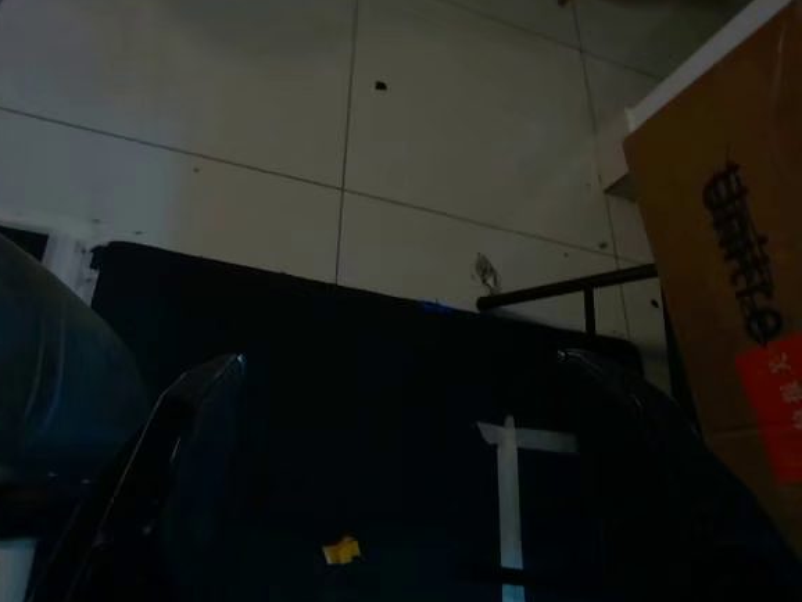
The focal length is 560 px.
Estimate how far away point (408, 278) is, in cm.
93.1
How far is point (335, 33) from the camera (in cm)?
106.8
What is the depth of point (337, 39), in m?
1.07
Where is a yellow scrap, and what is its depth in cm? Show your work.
Pixel: (342, 551)
Endpoints: (325, 559), (358, 544)
Apparent size = sqrt((358 - 325)^2 + (559 - 544)^2) = 36 px
Physical size ≈ 4.6 cm
Distance from the camera = focal length * physical size / apparent size = 560 * 4.6 / 36 = 71.6 cm
